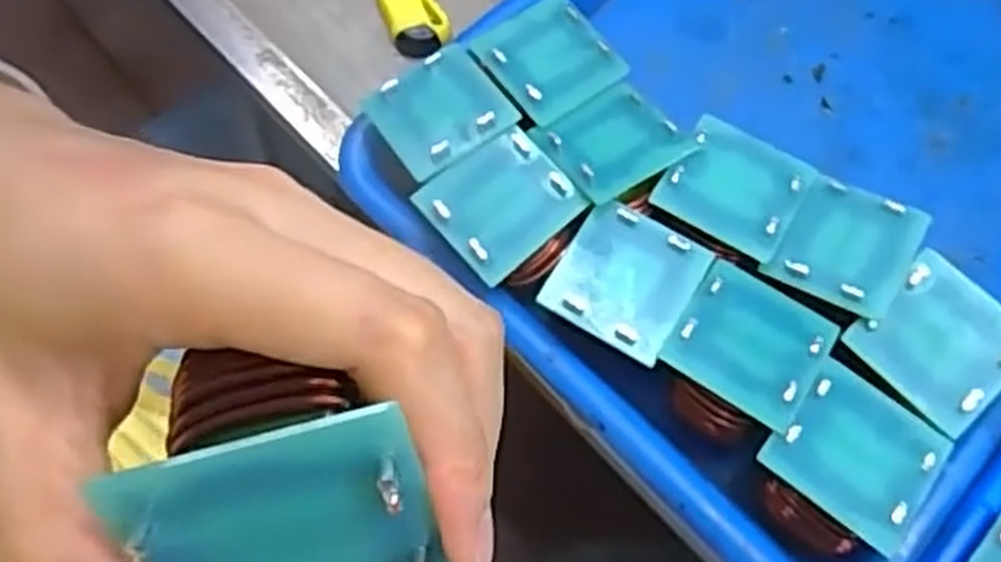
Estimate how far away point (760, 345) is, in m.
0.310
